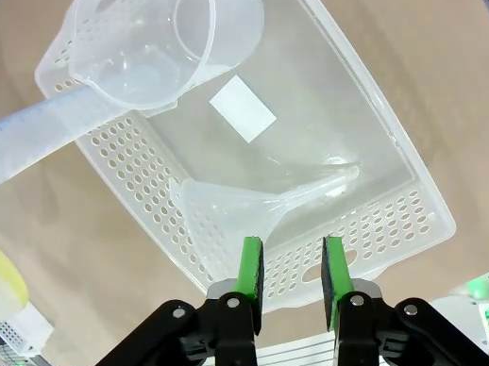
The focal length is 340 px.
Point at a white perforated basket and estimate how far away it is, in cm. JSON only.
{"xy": [385, 214], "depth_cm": 27.7}
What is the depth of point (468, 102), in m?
0.25
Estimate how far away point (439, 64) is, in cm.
24.3
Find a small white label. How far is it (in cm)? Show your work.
Position in the image: (242, 110)
Endpoints: (222, 87), (263, 130)
Span in pixels = √((263 - 222)² + (130 - 87)²) = 59 px
True span ≈ 5.2 cm
Distance from the camera = focal length × true span / span in pixels = 340 × 5.2 / 59 = 30.0 cm
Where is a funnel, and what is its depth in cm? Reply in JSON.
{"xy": [248, 204], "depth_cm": 32.0}
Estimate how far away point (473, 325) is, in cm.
42.6
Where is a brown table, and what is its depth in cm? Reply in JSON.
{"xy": [470, 76], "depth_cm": 24.0}
